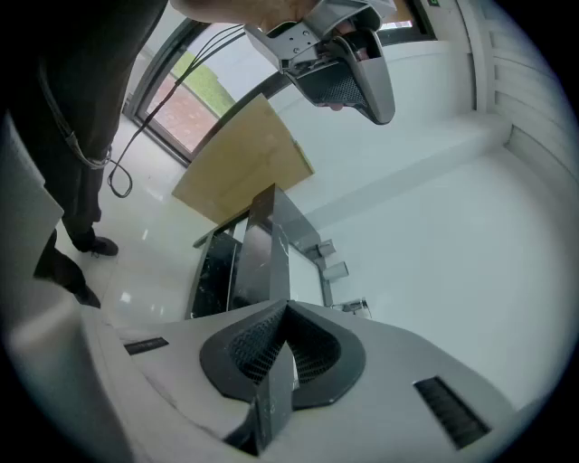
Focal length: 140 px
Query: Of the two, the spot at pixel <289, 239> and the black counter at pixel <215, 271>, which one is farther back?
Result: The black counter at pixel <215, 271>
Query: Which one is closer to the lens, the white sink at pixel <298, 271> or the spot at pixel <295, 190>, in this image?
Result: The white sink at pixel <298, 271>
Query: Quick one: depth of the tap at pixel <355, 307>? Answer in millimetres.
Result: Around 610mm
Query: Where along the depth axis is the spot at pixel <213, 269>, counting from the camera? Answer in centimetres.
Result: Around 82.1cm
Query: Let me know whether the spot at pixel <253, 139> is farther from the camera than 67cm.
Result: Yes
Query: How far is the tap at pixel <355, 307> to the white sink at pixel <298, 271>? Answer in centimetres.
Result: Around 38.7cm
